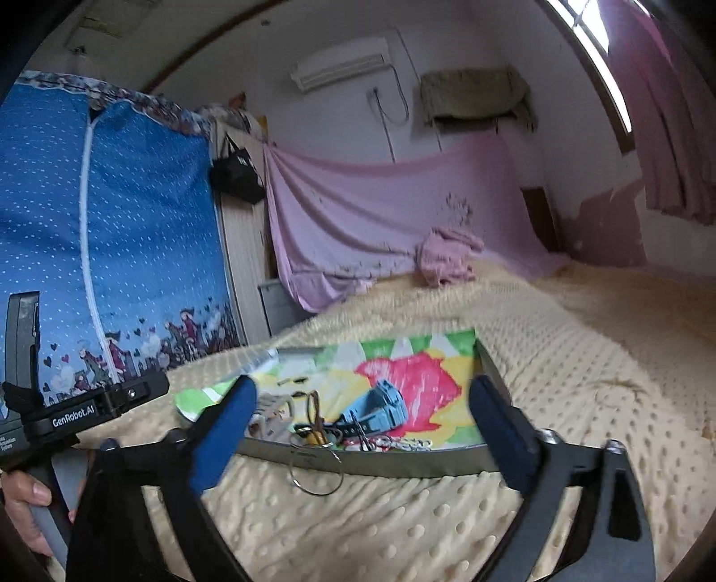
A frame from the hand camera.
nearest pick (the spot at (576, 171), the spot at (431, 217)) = The spot at (576, 171)
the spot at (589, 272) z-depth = 0.9m
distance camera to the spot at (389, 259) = 1.5m
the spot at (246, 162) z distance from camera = 1.3m
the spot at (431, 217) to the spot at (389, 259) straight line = 0.5m
